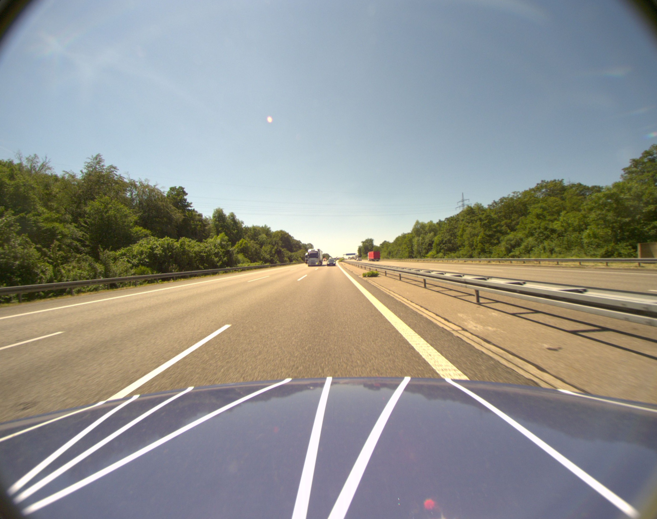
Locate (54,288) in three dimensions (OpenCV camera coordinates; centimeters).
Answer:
(-1339, 127, 1121)

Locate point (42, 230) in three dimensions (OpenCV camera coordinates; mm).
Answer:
(-31380, -3399, 25181)

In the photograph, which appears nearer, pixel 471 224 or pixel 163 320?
pixel 163 320

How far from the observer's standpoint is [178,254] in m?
25.8

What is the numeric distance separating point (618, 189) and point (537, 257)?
878 cm

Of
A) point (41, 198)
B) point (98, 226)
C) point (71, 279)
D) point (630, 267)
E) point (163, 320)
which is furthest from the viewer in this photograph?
point (98, 226)

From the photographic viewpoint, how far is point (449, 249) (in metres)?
51.5

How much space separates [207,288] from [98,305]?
5.12m

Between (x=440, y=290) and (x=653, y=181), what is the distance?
105 ft

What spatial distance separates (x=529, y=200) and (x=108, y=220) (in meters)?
89.7

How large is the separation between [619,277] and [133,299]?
84.4 feet

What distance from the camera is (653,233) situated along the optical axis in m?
23.3

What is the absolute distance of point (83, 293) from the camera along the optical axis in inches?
590

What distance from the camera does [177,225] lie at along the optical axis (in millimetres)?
61295

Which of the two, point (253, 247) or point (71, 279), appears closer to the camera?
point (71, 279)

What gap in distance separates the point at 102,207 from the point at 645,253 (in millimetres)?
62973

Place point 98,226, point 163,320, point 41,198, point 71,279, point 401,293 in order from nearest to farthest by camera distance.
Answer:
point 163,320 < point 401,293 < point 71,279 < point 41,198 < point 98,226

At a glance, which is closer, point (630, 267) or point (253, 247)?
point (630, 267)

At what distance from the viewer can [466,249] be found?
4323 centimetres

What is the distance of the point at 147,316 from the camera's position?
7344mm

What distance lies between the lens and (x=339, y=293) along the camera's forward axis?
10908 millimetres

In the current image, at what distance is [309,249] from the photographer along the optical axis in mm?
54008

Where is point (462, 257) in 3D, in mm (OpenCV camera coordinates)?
(25070, -908, 43535)
